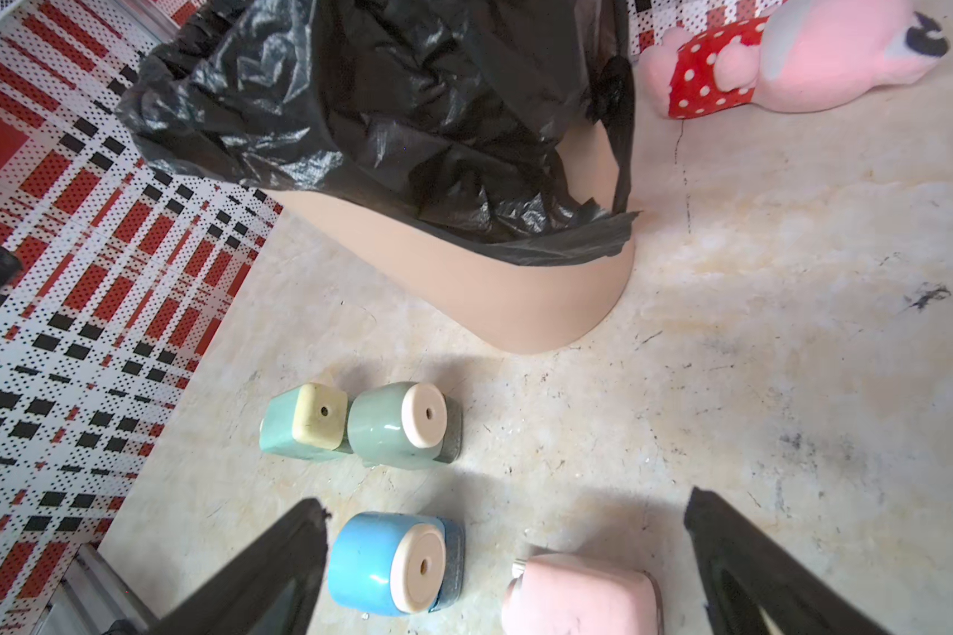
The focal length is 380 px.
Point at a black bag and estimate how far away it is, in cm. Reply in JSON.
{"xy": [401, 99], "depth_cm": 14.2}
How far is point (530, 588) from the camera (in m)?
0.208
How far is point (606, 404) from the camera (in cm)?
31.1
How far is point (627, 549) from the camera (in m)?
0.262
